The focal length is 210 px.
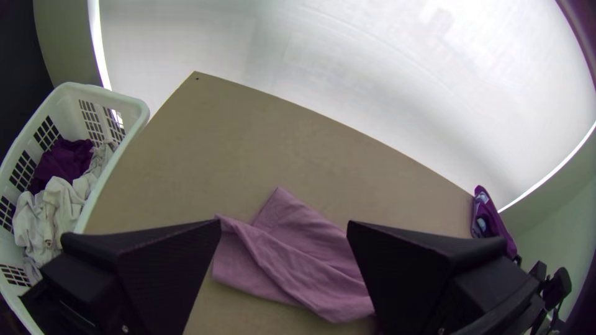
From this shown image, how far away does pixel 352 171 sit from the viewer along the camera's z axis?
413mm

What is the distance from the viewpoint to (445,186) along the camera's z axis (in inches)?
19.77

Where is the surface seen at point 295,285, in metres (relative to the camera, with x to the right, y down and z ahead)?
(0.017, 0.155, 0.262)

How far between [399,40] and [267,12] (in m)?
0.26

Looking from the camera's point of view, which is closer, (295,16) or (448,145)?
(295,16)

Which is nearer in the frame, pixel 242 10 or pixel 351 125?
pixel 242 10

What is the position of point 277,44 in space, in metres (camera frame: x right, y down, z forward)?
(-0.011, -0.260, 0.385)

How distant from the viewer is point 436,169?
1.845 ft

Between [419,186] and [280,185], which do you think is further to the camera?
[419,186]

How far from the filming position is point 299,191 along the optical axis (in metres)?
0.35

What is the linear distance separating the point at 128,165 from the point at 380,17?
0.52 m

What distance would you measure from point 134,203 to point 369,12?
1.674ft

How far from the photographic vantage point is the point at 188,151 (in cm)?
33.3

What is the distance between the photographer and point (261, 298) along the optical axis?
0.827 feet

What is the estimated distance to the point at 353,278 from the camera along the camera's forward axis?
0.29 m

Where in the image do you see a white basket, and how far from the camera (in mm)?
(118, 98), 352 mm

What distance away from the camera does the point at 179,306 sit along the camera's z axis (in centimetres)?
6.2

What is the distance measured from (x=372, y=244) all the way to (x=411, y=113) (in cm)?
48.7
